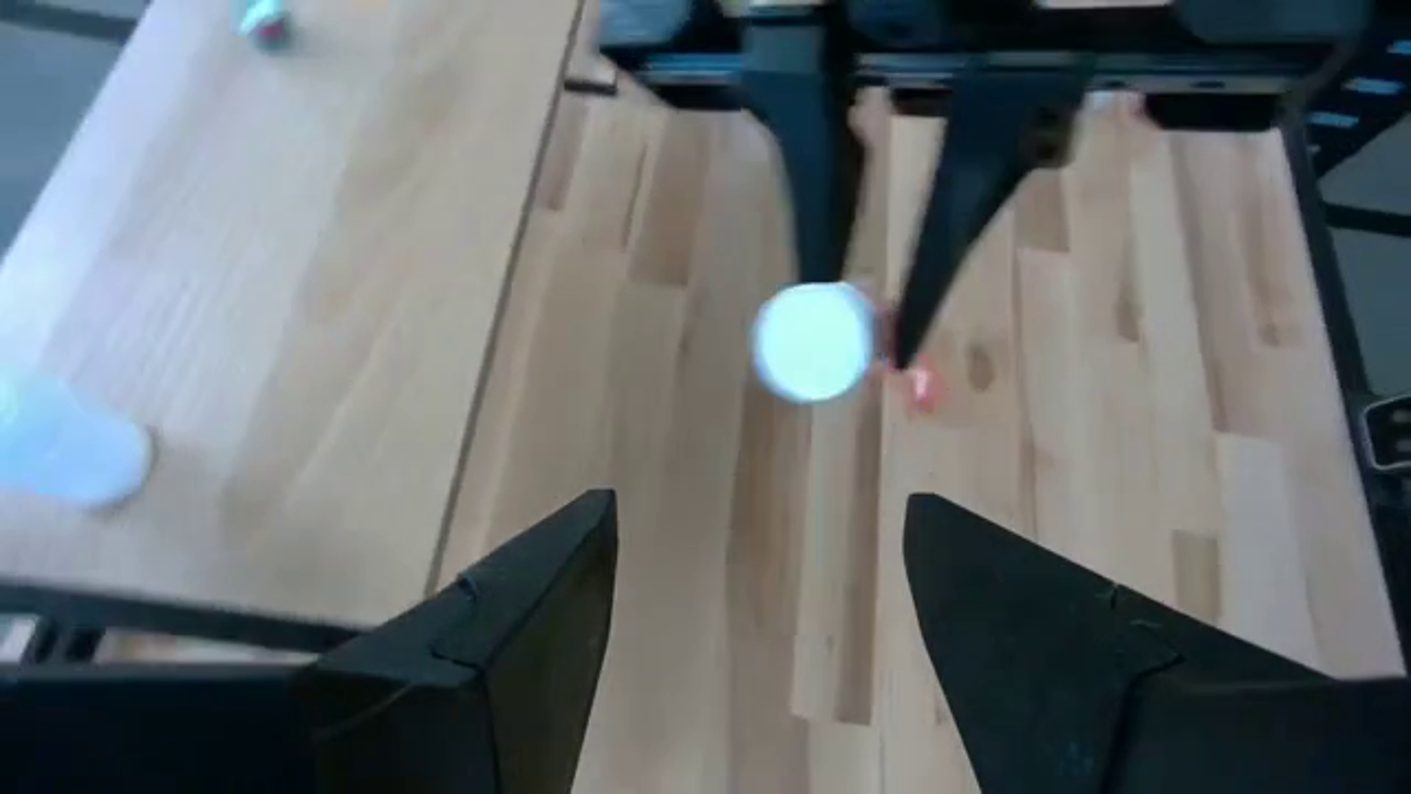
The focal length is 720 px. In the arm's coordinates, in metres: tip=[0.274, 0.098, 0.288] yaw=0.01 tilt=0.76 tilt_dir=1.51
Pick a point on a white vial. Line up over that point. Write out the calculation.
White vial: pixel (76, 453)
Spot straight below the gripper: (694, 658)
Offset right in the picture: about -0.209 m
Offset up in the picture: about 0.049 m
Picture right, in the arm's axes = (cos(yaw), sin(yaw)) = (cos(0.01), sin(0.01)) = (1.000, 0.010)
Picture up, in the arm's axes = (-sin(yaw), cos(yaw)) = (-0.010, 1.000)
Move = offset right * picture right + offset up * picture up = -0.209 * (1.000, 0.010) + 0.049 * (-0.010, 1.000) = (-0.209, 0.047) m
Goal = tip + move = (0.274, 0.098) + (-0.209, 0.047) = (0.065, 0.145) m
Length of the move = sqrt((-0.209)^2 + 0.047^2) = 0.214 m
Already lined up (within 0.02 m)? 0.214 >= 0.02, so no
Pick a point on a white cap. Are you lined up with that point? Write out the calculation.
White cap: pixel (816, 318)
Spot straight below the gripper: (694, 658)
Offset right in the picture: about 0.016 m
Offset up in the picture: about 0.054 m
Picture right, in the arm's axes = (cos(yaw), sin(yaw)) = (cos(0.01), sin(0.01)) = (1.000, 0.010)
Picture up, in the arm's axes = (-sin(yaw), cos(yaw)) = (-0.010, 1.000)
Move = offset right * picture right + offset up * picture up = 0.016 * (1.000, 0.010) + 0.054 * (-0.010, 1.000) = (0.015, 0.054) m
Goal = tip + move = (0.274, 0.098) + (0.015, 0.054) = (0.289, 0.152) m
Length of the move = sqrt(0.015^2 + 0.054^2) = 0.056 m
Lined up (within 0.02 m)? 0.056 >= 0.02, so no
